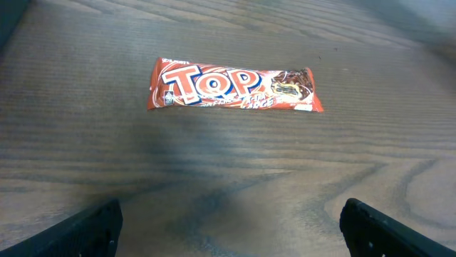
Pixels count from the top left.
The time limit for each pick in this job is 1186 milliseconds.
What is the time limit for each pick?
1186 milliseconds
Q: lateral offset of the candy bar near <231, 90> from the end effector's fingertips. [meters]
right 0.003
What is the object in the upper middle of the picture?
It is a candy bar in a red wrapper with the word TOP on it.
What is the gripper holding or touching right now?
Nothing, it is empty.
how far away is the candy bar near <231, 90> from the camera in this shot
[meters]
0.218
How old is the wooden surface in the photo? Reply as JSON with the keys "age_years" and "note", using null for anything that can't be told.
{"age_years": null, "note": "The age of the wooden surface can't be told from the photo."}
